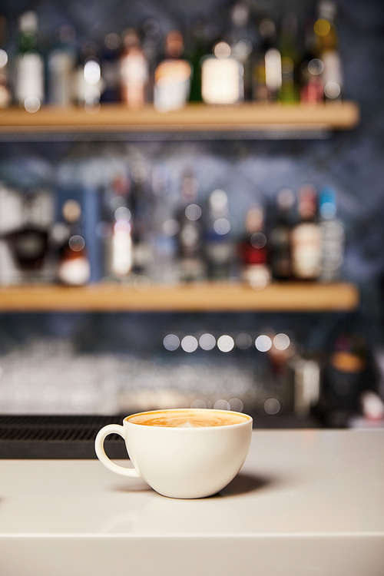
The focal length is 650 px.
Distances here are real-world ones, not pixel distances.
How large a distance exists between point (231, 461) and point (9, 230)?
161 centimetres

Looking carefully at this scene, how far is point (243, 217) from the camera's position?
7.00 feet

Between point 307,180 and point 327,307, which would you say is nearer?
point 327,307

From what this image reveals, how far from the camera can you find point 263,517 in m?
0.51

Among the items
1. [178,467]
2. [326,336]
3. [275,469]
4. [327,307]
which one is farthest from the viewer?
[326,336]

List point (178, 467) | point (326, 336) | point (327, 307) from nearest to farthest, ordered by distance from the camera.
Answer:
1. point (178, 467)
2. point (327, 307)
3. point (326, 336)

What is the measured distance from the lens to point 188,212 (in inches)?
82.0

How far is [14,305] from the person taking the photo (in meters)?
1.81

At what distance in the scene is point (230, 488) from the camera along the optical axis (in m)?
0.60

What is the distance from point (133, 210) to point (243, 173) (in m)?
0.39

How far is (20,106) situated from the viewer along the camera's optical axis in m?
1.93

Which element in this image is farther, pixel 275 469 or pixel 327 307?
pixel 327 307

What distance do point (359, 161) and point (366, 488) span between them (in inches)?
67.3

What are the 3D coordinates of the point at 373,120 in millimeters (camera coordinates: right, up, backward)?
(601, 552, -2150)

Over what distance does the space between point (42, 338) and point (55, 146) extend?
637 mm

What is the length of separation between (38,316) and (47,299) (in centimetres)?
38

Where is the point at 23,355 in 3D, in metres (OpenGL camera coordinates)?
(-0.54, -0.22, -2.09)

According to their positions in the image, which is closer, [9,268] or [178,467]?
[178,467]

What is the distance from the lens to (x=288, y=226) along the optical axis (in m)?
2.08

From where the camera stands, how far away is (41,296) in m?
1.80

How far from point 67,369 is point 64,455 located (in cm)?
129

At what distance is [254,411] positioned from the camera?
1.88m

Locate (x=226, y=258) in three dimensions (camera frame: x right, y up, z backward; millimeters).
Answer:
(107, 91, -1996)
